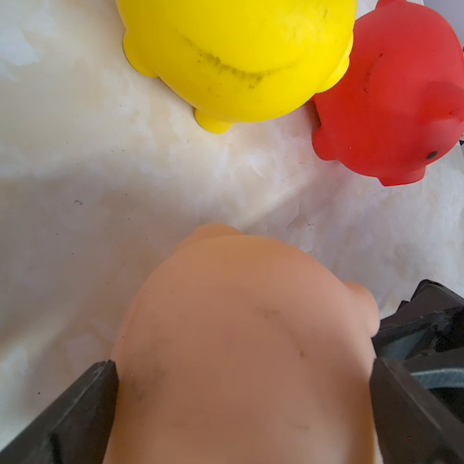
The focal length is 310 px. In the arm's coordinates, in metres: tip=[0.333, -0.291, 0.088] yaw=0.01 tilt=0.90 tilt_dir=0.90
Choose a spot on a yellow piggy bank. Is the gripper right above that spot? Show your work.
Yellow piggy bank: at (235, 26)
Going straight down, the gripper lands at: (239, 381)
Gap right in the image ≈ -0.001 m
Gap up in the image ≈ 0.115 m
Image right, in the arm's axes = (cos(yaw), sin(yaw)) = (cos(0.01), sin(0.01)) = (1.000, 0.010)
Image up, in the arm's axes = (-sin(yaw), cos(yaw)) = (-0.010, 1.000)
Move = gap right · image right + gap up · image up = -0.001 · (1.000, 0.010) + 0.115 · (-0.010, 1.000) = (-0.002, 0.115) m
Goal = tip + move = (0.333, -0.291) + (-0.002, 0.115) = (0.331, -0.176) m
Distance to move = √((-0.002)² + 0.115²) = 0.115 m
Lined up (within 0.02 m)? 0.115 ≥ 0.02, so no
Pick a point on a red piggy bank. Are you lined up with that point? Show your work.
Red piggy bank: at (393, 103)
Going straight down, the gripper lands at: (239, 381)
Gap right in the image ≈ 0.130 m
Gap up in the image ≈ 0.130 m
Image right, in the arm's axes = (cos(yaw), sin(yaw)) = (cos(0.01), sin(0.01)) = (1.000, 0.010)
Image up, in the arm's axes = (-sin(yaw), cos(yaw)) = (-0.010, 1.000)
Move = gap right · image right + gap up · image up = 0.130 · (1.000, 0.010) + 0.130 · (-0.010, 1.000) = (0.129, 0.131) m
Goal = tip + move = (0.333, -0.291) + (0.129, 0.131) = (0.462, -0.160) m
Distance to move = √(0.129² + 0.131²) = 0.184 m
Lined up (within 0.02 m)? 0.184 ≥ 0.02, so no
